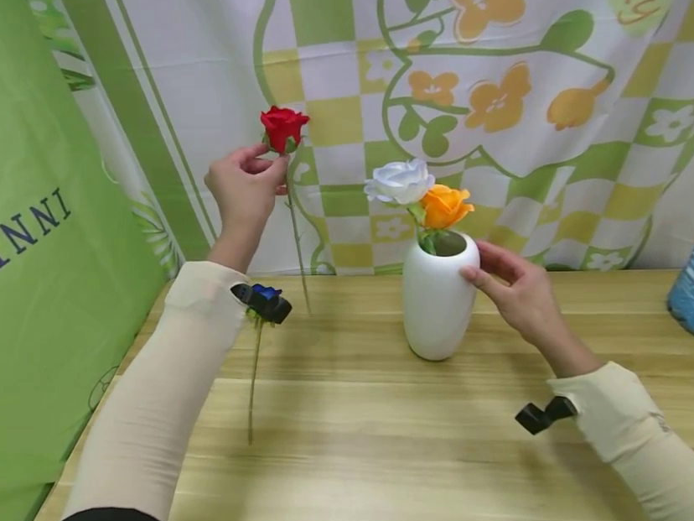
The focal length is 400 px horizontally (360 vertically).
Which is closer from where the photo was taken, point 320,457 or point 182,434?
point 182,434

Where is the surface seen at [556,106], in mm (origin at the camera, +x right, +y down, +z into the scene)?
(256, -210, 505)

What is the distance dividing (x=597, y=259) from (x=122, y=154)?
826 millimetres

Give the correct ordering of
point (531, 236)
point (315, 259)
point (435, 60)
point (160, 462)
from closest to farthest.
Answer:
1. point (160, 462)
2. point (435, 60)
3. point (531, 236)
4. point (315, 259)

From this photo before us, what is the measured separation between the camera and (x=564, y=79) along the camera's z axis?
48.4 centimetres

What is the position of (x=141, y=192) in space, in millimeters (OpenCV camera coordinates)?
(-364, -133, 691)

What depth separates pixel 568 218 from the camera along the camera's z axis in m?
0.684

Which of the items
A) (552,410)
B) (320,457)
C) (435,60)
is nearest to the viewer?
(552,410)

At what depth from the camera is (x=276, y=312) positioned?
0.421m

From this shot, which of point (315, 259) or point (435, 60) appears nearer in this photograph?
point (435, 60)

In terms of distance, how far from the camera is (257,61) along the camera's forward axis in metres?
0.484

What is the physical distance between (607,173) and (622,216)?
8.2 cm

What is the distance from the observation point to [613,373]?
41.1 centimetres

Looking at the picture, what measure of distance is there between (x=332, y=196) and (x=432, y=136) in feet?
0.589

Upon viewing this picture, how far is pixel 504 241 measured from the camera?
688 mm

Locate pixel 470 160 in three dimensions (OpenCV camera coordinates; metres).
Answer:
(0.179, -0.162, 0.597)

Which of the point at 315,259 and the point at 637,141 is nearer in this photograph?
the point at 637,141

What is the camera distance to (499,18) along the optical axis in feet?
1.446

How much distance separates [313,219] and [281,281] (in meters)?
0.196

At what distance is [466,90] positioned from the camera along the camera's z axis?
0.494m

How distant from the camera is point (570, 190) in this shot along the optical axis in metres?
0.642

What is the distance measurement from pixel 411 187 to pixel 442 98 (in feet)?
0.552

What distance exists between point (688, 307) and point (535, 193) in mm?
290
